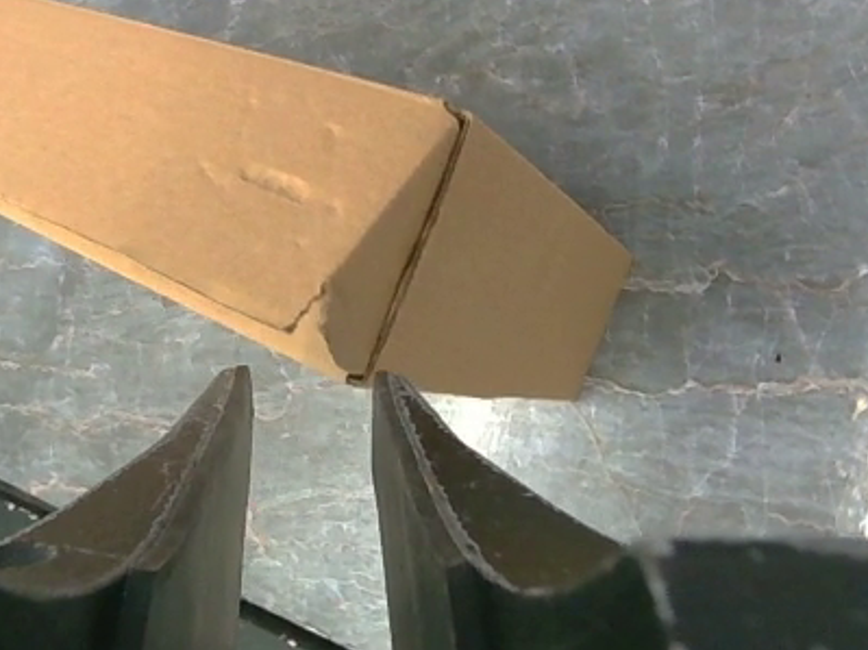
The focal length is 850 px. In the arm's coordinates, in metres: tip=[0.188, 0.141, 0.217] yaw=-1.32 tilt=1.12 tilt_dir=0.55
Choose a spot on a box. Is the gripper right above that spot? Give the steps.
Box: at (349, 222)
Going straight down, the gripper lands at: (591, 401)
Error right in the image ≈ 0.004 m
Error up in the image ≈ 0.030 m
Image right, in the arm's axes = (cos(yaw), sin(yaw)) = (cos(-1.32), sin(-1.32)) = (0.248, -0.969)
Image up, in the arm's axes = (-sin(yaw), cos(yaw)) = (0.969, 0.248)
Move = error right · image right + error up · image up = 0.004 · (0.248, -0.969) + 0.030 · (0.969, 0.248) = (0.030, 0.004) m
Target = tip + move = (0.188, 0.141) + (0.030, 0.004) = (0.218, 0.145) m
Distance to move = √(0.030² + 0.004²) = 0.030 m
Lined up (within 0.02 m)? 0.030 ≥ 0.02, so no
